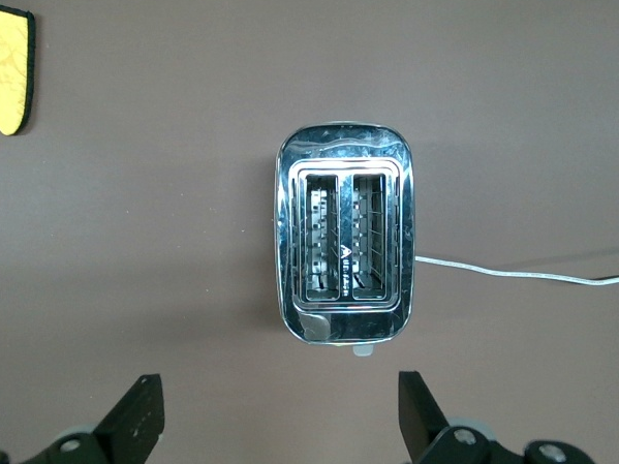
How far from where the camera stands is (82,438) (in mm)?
105

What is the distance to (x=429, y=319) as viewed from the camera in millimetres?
637

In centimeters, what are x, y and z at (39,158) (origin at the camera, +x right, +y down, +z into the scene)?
(-41.6, -11.3, 61.0)

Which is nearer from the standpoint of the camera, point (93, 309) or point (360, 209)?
point (360, 209)

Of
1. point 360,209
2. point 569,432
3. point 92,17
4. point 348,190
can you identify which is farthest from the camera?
point 569,432

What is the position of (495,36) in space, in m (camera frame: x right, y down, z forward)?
(0.282, -0.297, 0.604)

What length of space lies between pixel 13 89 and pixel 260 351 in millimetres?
546

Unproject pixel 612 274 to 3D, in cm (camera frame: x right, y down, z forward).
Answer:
(48.3, 6.8, 63.4)

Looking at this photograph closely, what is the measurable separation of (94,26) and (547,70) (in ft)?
2.265

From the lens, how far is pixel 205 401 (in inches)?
25.27

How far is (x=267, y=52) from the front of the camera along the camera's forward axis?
0.602 metres

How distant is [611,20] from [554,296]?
1.405ft

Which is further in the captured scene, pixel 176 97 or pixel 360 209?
pixel 176 97

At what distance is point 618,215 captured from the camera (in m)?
0.627

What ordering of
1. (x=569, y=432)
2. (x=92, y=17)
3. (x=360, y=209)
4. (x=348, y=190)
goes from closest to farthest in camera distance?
(x=348, y=190)
(x=360, y=209)
(x=92, y=17)
(x=569, y=432)

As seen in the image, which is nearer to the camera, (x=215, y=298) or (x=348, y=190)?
(x=348, y=190)

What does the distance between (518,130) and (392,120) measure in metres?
0.197

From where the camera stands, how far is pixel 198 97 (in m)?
0.606

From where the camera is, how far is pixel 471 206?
624 millimetres

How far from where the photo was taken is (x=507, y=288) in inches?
24.98

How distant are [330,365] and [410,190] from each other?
33.5 cm

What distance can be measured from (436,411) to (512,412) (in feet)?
2.149

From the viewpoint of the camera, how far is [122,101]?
605 mm
